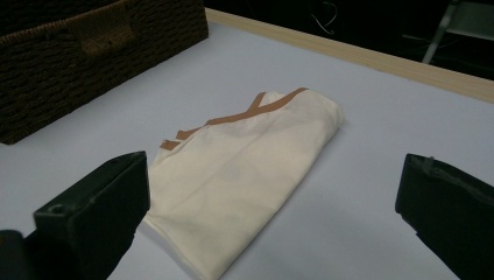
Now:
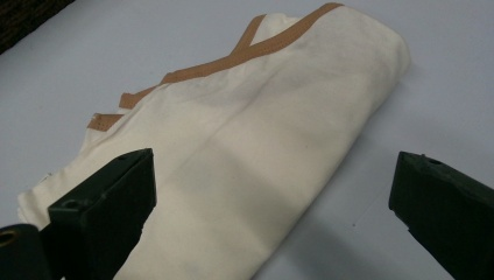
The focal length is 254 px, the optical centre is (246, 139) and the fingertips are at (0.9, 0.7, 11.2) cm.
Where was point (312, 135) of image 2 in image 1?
[296, 151]
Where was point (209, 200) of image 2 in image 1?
[240, 184]
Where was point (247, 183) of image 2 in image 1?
[261, 175]
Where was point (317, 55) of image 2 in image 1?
[296, 112]
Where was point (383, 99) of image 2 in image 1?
[332, 135]
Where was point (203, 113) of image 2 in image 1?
[233, 141]
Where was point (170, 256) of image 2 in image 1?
[219, 213]
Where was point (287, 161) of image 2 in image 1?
[283, 164]
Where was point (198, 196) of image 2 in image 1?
[233, 183]
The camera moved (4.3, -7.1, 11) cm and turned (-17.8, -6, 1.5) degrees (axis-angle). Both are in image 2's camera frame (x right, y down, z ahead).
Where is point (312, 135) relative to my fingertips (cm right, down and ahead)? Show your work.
Same point in image 1: (296, 151)
Lens distortion: small
With the camera's turn undone = (296, 151) rotated by (17.8, 6, -1.5) degrees = (326, 68)
Disparity in y = 68 - 135 = -67 px
Pixels from centre = 68 - 139 = -71 px
Depth = (focal length * move down - pixels from centre * move ahead) / disparity = (254 * (-7.1) - (-71) * 11) / (-67) = (-1803.4 - (-781)) / (-67) = -1022.4 / (-67) = 15.3 cm
Right of the camera = (x - centre x) * depth / focal length = (312 - 246) * 15.3 / 254 = 4.0 cm
Down from the camera = (y - centre y) * depth / focal length = (135 - 139) * 15.3 / 254 = -0.2 cm
Offset = (right, down, depth) - fingertips = (4.0, -0.2, 15.3) - (0.9, 0.7, 11.2) = (3.1, -0.9, 4.1) cm
Is that point where the fingertips would close? no
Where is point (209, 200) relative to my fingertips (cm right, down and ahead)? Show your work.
Same point in image 1: (240, 184)
Lens distortion: small
With the camera's turn undone = (240, 184) rotated by (17.8, 6, -1.5) degrees = (267, 104)
Disparity in y = 104 - 200 = -96 px
Pixels from centre = 104 - 139 = -35 px
Depth = (focal length * move down - pixels from centre * move ahead) / disparity = (254 * (-7.1) - (-35) * 11) / (-96) = (-1803.4 - (-385)) / (-96) = -1418.4 / (-96) = 14.8 cm
Right of the camera = (x - centre x) * depth / focal length = (209 - 246) * 14.8 / 254 = -2.2 cm
Down from the camera = (y - centre y) * depth / focal length = (200 - 139) * 14.8 / 254 = 3.6 cm
Offset = (right, down, depth) - fingertips = (-2.2, 3.6, 14.8) - (0.9, 0.7, 11.2) = (-3.1, 2.9, 3.6) cm
Is that point where the fingertips would close? no
